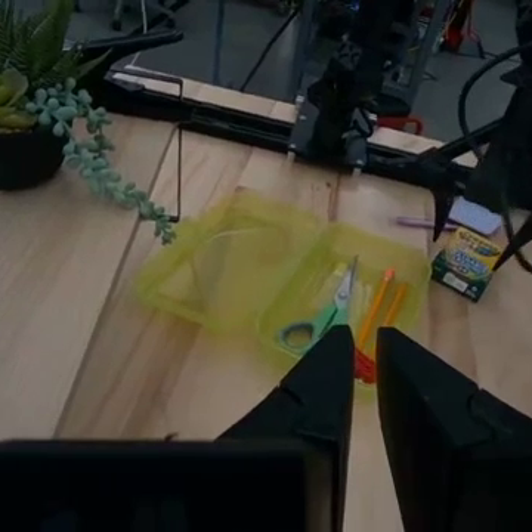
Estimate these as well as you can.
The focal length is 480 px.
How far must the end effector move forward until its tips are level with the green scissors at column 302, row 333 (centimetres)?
35.6 centimetres.
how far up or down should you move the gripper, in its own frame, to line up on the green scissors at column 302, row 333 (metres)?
Down by 0.179 metres.
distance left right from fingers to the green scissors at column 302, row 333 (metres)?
Left by 0.038 metres.
